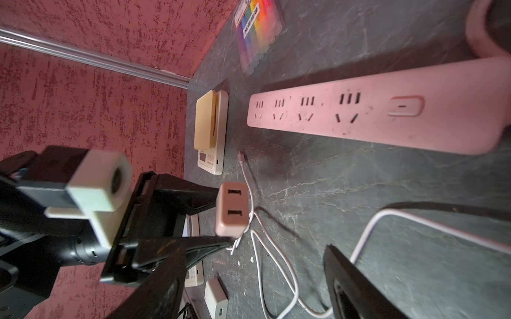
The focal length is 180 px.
How far is the electronic scale at 211,130 displaced sideways from the gripper fingers? Roughly is fine. -> Left 9 centimetres.
How far is the pink power strip at 359,116 displaced sideways from the gripper fingers? Roughly is fine. -> Right 8 centimetres.
How far is the pale pink charger cube at 231,208 displaced sideways from the gripper fingers? Roughly is fine. -> Left 2 centimetres.
Give me the range from the camera to the pink power strip at 359,116. Roughly is fine. -> 13 centimetres.
Up or down in my own frame, to aim at the pink power strip at 359,116? -> Up.
